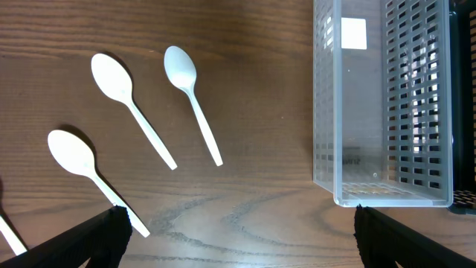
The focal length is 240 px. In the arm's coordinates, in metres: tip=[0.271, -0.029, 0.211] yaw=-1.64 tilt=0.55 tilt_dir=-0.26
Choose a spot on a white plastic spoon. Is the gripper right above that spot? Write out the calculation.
White plastic spoon: at (71, 152)
Going straight down, the gripper lands at: (219, 173)
Offset right in the picture ≈ -0.178 m
Offset up in the picture ≈ 0.026 m
Picture right, in the arm's axes = (cos(yaw), sin(yaw)) = (cos(-1.64), sin(-1.64)) = (-0.069, -0.998)
Picture up, in the arm's axes = (-sin(yaw), cos(yaw)) = (0.998, -0.069)
Move = offset right × picture right + offset up × picture up = -0.178 × (-0.069, -0.998) + 0.026 × (0.998, -0.069) = (0.038, 0.176) m
Target = tip + move = (0.271, -0.029) + (0.038, 0.176) = (0.309, 0.147) m
Length of the move = √(0.038² + 0.176²) = 0.180 m
Lined up (within 0.02 m)? 0.180 ≥ 0.02, so no
